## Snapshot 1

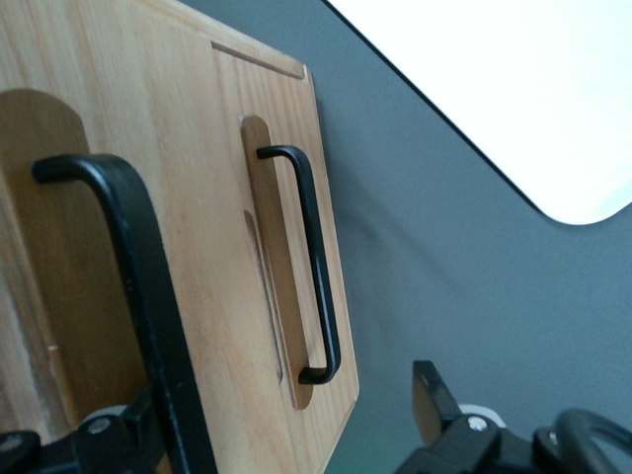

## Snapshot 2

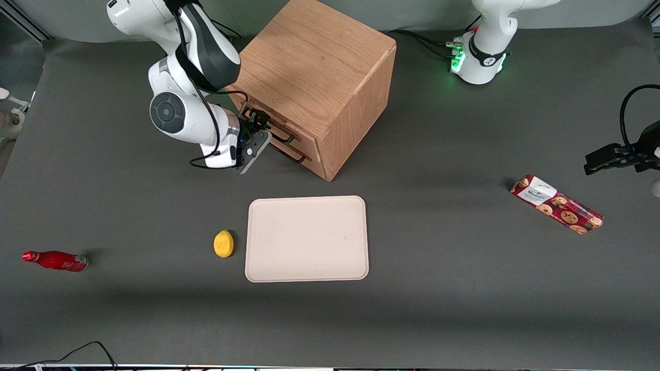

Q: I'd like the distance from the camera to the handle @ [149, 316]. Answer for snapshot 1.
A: 106 mm
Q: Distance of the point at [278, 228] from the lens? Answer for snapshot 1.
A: 259 mm
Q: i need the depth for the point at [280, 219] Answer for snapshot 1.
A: 263 mm
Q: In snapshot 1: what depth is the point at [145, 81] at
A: 158 mm
